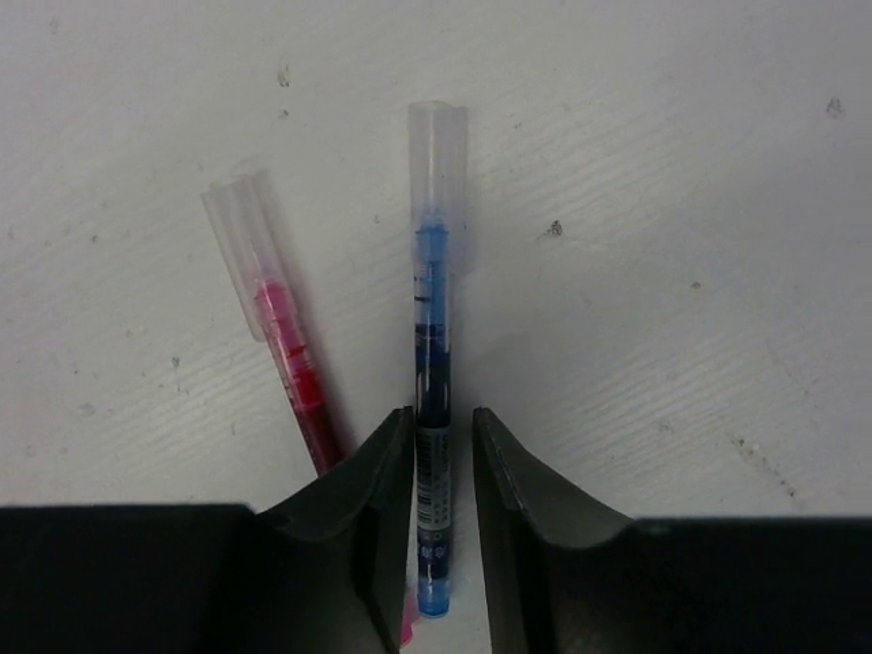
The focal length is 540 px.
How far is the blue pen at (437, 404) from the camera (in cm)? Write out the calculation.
True span ≈ 14.5 cm
Edge pixels: (437, 102), (437, 616)
Span in the image = 616 - 102 = 514 px
Depth = focal length · true span / span in the image = 540 · 14.5 / 514 = 15.2 cm
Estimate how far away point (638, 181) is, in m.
0.14
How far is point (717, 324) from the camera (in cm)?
14.5
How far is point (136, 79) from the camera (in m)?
0.15
